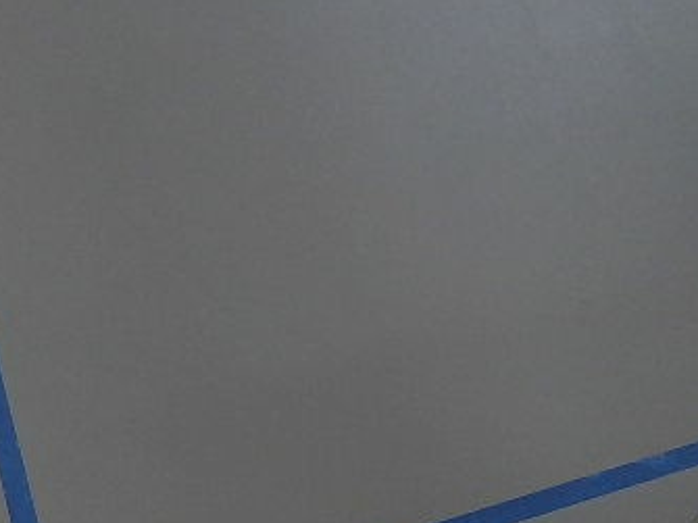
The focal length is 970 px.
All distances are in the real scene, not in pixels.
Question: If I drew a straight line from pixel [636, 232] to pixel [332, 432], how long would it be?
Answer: ~17.1 cm

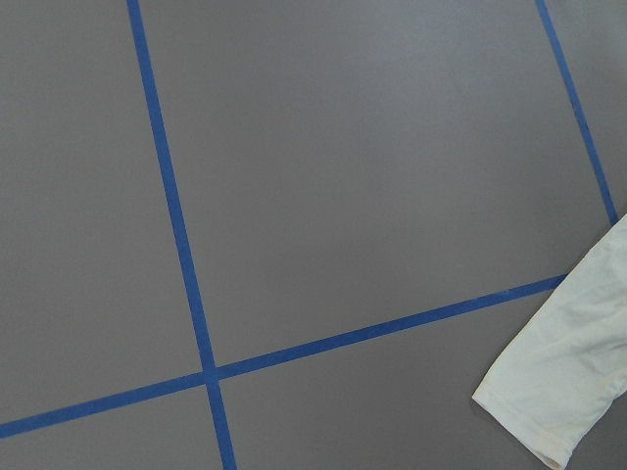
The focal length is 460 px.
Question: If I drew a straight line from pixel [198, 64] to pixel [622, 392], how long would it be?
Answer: ~47.5 cm

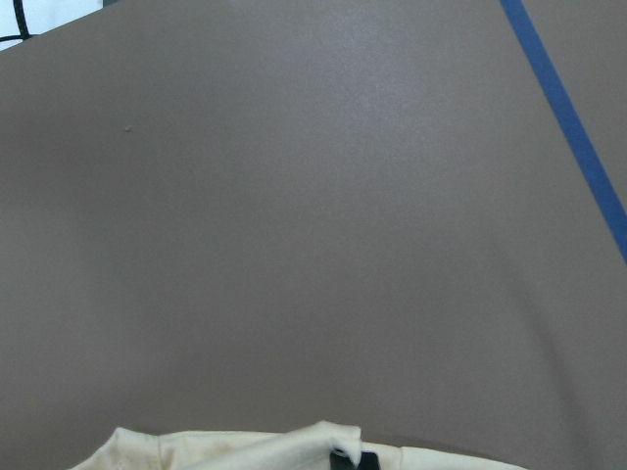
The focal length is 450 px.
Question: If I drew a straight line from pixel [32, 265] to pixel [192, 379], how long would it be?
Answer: ~11.0 cm

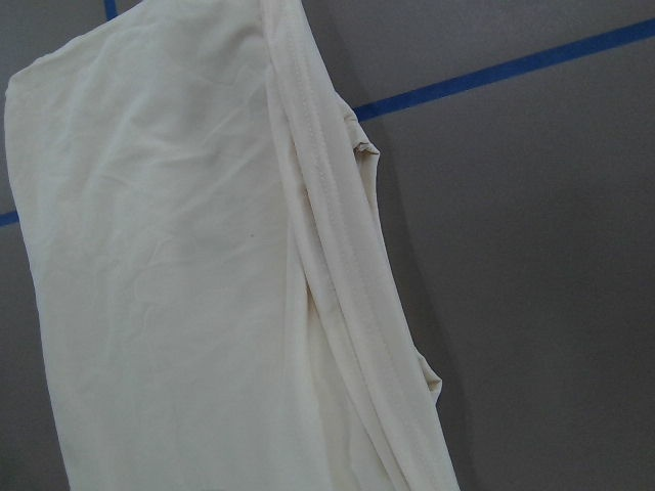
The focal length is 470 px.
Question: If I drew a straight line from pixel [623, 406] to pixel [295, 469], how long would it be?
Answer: ~19.9 cm

